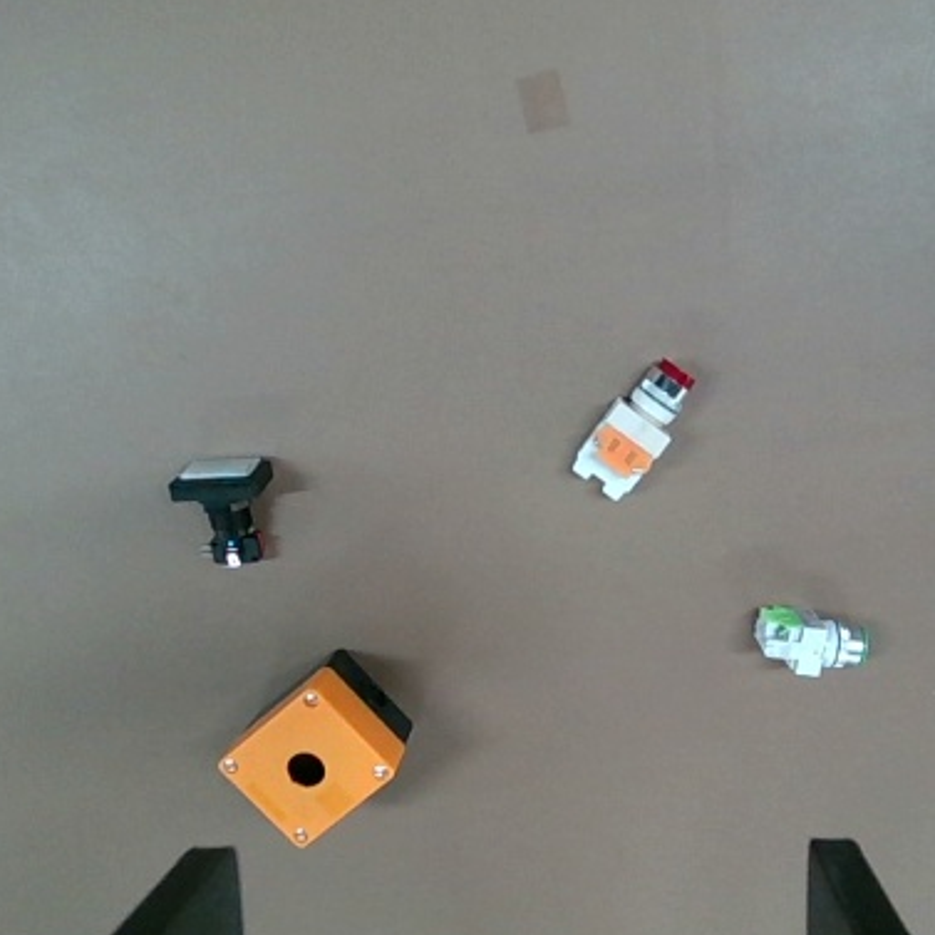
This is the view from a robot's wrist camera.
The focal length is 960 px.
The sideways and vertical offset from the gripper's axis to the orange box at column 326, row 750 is 14.0 cm left and 11.1 cm down.
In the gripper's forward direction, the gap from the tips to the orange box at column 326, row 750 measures 36.9 cm.
